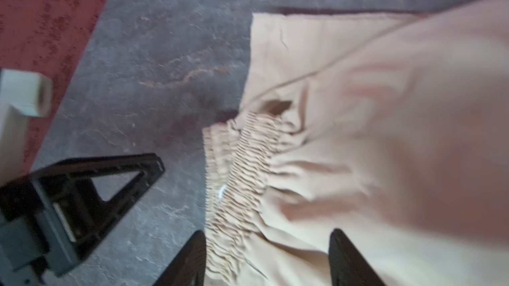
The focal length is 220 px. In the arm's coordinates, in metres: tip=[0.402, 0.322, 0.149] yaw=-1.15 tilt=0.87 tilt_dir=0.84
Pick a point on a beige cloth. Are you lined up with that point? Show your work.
Beige cloth: pixel (489, 258)
Where the gripper would land, going straight down: (312, 220)
Error right in the image ≈ 0.103 m
Error up in the image ≈ -0.017 m
Image right, in the arm's axes = (cos(yaw), sin(yaw)) = (cos(-1.15), sin(-1.15)) = (0.408, -0.913)
Image up, in the arm's axes = (-sin(yaw), cos(yaw)) = (0.913, 0.408)
Move = error right × image right + error up × image up = 0.103 × (0.408, -0.913) + (-0.017) × (0.913, 0.408) = (0.027, -0.101) m
Target = tip + move = (0.402, 0.322) + (0.027, -0.101) = (0.429, 0.221) m
Length of the move = √(0.027² + (-0.101)²) = 0.105 m
Lined up (within 0.02 m)? 0.105 ≥ 0.02, so no
